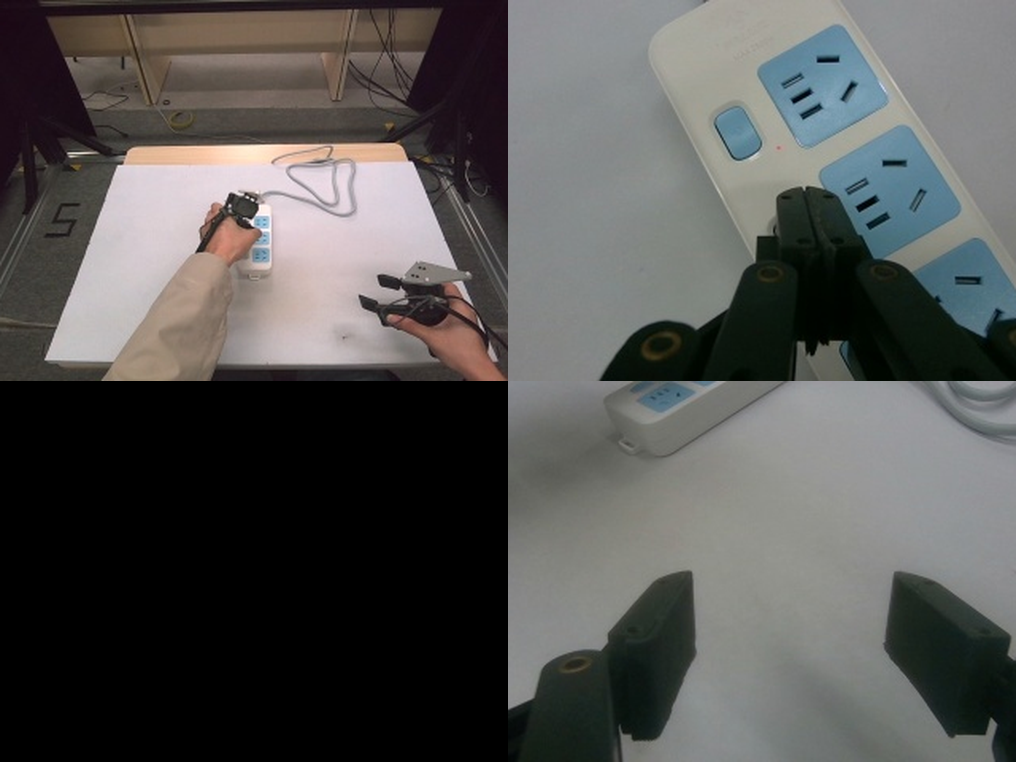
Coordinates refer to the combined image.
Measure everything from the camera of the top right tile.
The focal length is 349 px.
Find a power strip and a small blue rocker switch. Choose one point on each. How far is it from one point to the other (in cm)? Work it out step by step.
Power strip: pixel (701, 103), depth ≈ 12.2 cm
Small blue rocker switch: pixel (735, 131), depth ≈ 11.9 cm
Difference in the image plane ≈ 1.6 cm
Depth difference = 12.2 - 11.9 = 0.3 cm
Distance = √(difference in the image plane² + depth difference²) = √(1.6² + 0.3²) = 1.6 cm
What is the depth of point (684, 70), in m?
0.124
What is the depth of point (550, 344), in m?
0.141
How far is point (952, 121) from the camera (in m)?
0.143
